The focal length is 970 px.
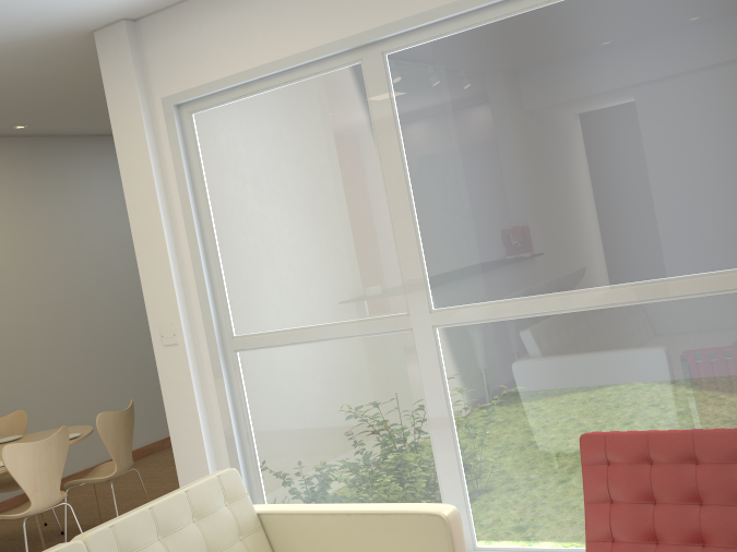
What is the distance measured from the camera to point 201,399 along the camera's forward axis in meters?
5.60

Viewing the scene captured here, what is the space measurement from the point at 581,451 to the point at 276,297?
220cm

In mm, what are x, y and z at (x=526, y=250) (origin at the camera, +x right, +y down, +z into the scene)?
(744, -121, 4599)

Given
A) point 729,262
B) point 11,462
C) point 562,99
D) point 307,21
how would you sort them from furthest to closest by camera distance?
point 11,462 > point 307,21 > point 562,99 > point 729,262

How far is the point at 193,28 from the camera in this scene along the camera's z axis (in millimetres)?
5347

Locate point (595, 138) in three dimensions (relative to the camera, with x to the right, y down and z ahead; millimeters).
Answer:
(1013, -618, 4373)

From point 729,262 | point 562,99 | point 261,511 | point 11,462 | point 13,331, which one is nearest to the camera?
point 261,511

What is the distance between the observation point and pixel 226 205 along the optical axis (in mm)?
5469

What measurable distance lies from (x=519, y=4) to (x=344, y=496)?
272 cm

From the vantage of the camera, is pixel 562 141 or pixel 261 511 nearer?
pixel 261 511

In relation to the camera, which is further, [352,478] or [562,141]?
[352,478]

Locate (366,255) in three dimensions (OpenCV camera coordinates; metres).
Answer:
(-0.01, -0.11, 5.05)

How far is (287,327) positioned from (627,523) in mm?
2366

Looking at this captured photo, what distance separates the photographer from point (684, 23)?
4.12m

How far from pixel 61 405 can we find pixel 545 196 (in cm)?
565

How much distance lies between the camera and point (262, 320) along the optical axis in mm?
5441

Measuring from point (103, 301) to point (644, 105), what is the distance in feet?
20.6

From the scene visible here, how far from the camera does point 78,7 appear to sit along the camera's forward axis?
201 inches

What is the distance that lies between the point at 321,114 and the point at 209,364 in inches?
63.7

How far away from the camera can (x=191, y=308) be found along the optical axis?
5.61 meters

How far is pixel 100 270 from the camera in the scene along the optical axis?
9.23 meters

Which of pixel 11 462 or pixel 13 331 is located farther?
pixel 13 331

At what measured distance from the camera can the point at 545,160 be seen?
4.50 meters
